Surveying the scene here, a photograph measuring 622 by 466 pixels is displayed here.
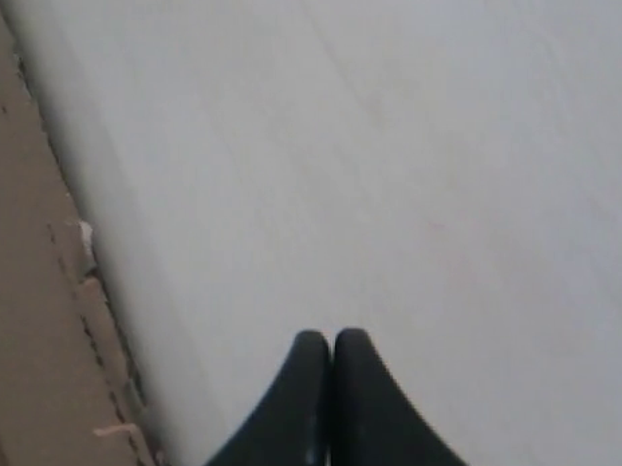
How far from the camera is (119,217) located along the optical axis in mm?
276

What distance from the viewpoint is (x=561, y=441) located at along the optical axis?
0.229 metres

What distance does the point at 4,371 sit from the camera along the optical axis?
281mm

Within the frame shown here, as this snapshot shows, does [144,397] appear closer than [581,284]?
No

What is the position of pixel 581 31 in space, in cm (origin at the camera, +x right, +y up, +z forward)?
(9.6, 7.2, 23.1)

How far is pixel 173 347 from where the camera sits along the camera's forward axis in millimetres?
268

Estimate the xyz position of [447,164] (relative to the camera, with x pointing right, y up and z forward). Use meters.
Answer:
(0.050, 0.026, 0.241)

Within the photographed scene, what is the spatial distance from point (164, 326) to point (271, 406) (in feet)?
0.615

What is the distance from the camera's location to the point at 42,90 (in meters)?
0.287

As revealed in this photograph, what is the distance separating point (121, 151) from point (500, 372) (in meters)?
0.173

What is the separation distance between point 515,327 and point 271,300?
0.091 metres

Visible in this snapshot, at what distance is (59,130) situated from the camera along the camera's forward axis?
28.4 centimetres

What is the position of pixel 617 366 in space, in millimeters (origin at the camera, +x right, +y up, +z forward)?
(104, -45, 225)

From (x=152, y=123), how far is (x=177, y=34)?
38 mm

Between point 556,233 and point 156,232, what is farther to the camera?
point 156,232

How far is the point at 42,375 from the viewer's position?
276 mm

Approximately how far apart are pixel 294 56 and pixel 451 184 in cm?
7.9

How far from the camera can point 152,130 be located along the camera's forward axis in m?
0.273

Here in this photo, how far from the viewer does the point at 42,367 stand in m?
0.276

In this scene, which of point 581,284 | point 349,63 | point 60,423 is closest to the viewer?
point 581,284

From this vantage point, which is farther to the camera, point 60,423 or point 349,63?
point 60,423

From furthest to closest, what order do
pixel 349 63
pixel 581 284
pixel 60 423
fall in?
pixel 60 423 > pixel 349 63 > pixel 581 284
